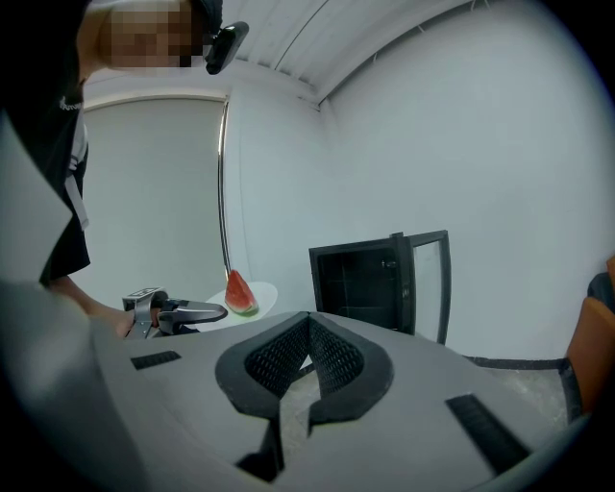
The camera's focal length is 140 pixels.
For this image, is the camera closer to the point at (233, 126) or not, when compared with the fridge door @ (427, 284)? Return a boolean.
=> false
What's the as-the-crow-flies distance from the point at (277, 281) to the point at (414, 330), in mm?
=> approx. 801 millimetres
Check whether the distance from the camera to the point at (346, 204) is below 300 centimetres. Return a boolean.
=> true
